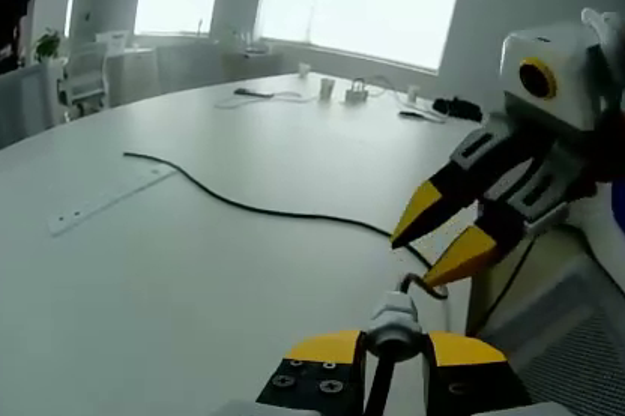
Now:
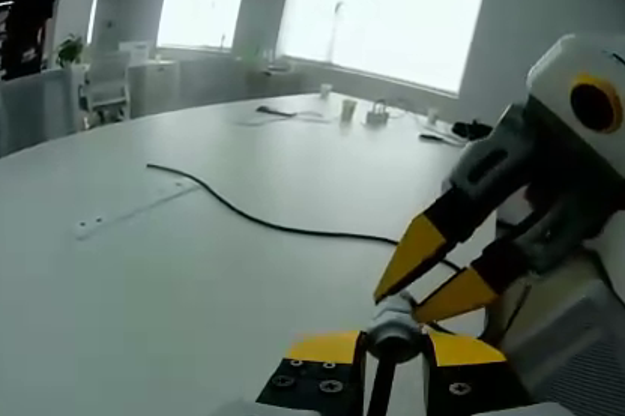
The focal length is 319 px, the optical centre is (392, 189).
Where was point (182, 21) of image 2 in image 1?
[159, 8]
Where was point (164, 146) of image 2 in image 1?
[142, 134]
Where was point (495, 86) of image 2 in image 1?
[475, 63]
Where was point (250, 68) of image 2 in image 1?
[227, 51]
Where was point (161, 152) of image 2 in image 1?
[139, 140]
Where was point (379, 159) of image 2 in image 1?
[359, 138]
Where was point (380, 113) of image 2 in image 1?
[359, 91]
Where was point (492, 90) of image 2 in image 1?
[472, 68]
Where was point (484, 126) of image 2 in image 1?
[466, 103]
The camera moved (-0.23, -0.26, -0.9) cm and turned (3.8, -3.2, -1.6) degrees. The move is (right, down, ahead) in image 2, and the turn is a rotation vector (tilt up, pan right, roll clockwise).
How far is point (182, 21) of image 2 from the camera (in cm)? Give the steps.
In image 1: (159, 8)
Lens distortion: too large to triangulate
Depth by eye ≈ 314.8 cm
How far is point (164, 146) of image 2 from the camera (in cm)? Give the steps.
In image 1: (142, 134)
Lens distortion: too large to triangulate
Depth by eye ≈ 70.1 cm
